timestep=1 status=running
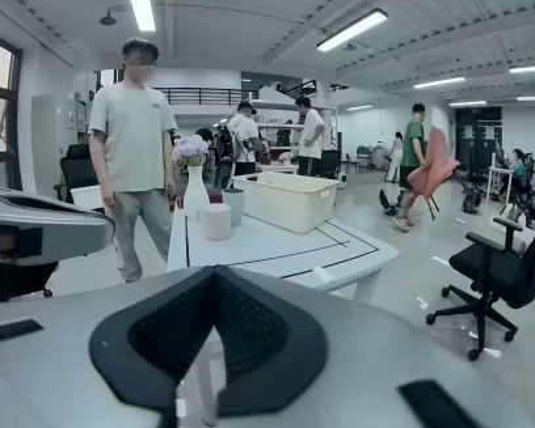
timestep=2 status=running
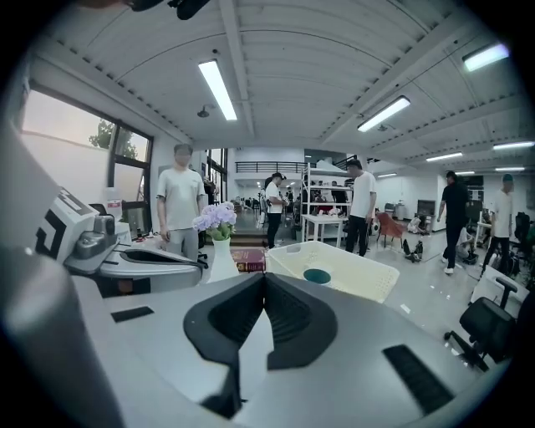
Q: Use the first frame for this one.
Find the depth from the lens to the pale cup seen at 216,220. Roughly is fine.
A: Approx. 56 centimetres
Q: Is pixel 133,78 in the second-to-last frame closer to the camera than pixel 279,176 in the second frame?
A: Yes
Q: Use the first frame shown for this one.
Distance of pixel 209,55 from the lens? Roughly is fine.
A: Approx. 283 centimetres
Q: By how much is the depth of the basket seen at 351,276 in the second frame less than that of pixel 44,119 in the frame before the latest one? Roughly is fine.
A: 89 centimetres
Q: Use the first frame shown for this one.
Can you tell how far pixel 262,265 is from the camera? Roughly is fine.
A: Approx. 49 centimetres
